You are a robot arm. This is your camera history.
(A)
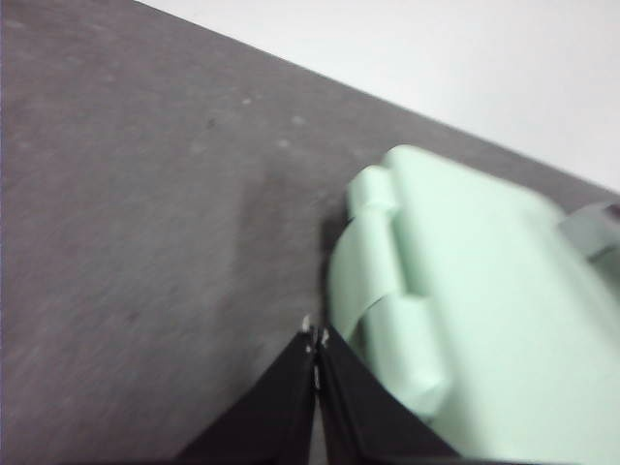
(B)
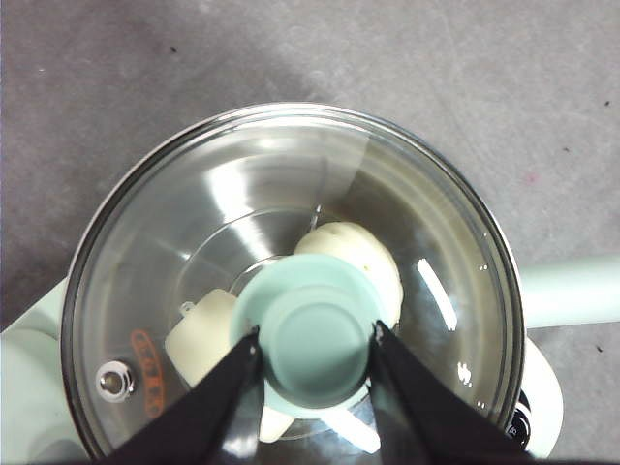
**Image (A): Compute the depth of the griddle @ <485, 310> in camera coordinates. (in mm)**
About 223 millimeters.

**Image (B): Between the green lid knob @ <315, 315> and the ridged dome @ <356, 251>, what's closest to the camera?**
The green lid knob is in front.

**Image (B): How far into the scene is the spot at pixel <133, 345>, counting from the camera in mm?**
Looks like 159 millimeters.

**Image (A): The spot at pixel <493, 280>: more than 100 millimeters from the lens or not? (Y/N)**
Y.

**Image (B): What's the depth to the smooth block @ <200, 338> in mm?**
I'd say 170 millimeters.

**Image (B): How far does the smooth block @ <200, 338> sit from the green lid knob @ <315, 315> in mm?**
About 81 millimeters apart.

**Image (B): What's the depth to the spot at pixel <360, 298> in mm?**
Estimated at 113 millimeters.

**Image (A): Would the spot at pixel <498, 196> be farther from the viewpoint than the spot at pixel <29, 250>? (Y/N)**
Y.

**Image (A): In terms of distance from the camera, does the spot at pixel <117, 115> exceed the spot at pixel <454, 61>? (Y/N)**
N.

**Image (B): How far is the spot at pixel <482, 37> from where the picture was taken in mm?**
Looks like 333 millimeters.

